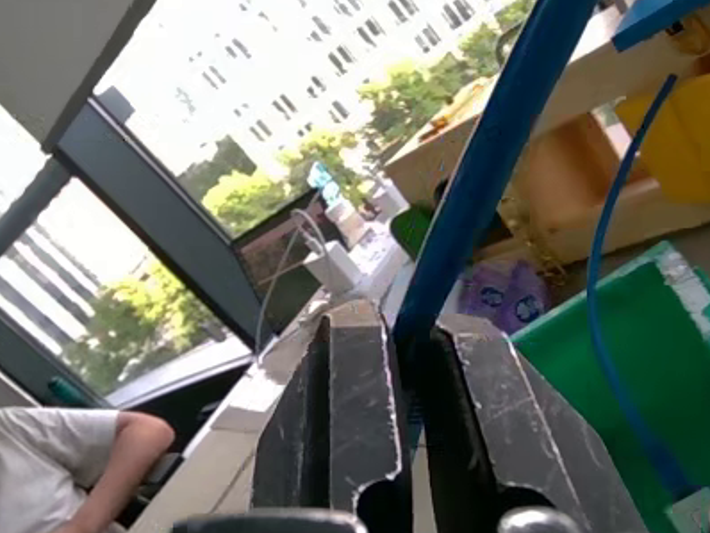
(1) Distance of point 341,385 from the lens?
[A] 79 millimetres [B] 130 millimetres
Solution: A
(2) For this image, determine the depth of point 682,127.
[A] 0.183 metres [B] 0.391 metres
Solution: B
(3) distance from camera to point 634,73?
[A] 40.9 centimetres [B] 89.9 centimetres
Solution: A
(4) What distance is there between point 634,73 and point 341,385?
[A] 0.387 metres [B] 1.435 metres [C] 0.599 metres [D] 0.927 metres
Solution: A
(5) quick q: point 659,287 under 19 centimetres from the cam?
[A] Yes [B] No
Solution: B
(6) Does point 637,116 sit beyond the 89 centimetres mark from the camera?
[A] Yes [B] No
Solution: B
